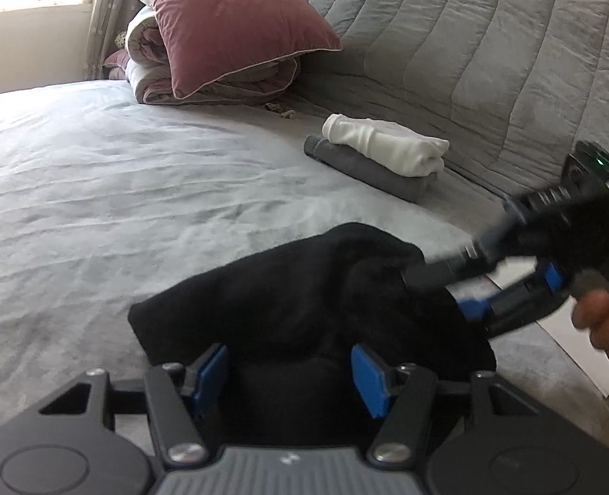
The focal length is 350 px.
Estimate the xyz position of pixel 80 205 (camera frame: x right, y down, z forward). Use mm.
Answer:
(-224, -45, 299)

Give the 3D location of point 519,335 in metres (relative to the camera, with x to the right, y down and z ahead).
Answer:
(0.196, 0.076, 0.268)

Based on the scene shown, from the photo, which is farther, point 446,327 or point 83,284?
point 83,284

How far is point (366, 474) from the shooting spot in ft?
0.172

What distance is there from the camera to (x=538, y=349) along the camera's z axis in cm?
25.4

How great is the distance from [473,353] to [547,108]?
631mm

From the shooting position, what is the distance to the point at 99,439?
0.054 meters

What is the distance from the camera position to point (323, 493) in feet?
0.158

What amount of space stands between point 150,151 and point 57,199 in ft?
0.629

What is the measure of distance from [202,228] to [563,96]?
70.7 cm

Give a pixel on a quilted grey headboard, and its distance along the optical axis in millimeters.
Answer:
(504, 40), 595 millimeters

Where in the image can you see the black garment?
(293,293)

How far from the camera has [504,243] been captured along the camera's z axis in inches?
4.86

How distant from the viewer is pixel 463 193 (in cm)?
59.8

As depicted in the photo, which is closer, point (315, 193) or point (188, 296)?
point (188, 296)

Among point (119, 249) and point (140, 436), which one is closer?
point (140, 436)

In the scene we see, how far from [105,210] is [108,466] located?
30.9 centimetres

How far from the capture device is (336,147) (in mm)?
529

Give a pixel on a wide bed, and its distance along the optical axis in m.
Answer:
(57, 199), 0.299 m

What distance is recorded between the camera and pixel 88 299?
196 mm
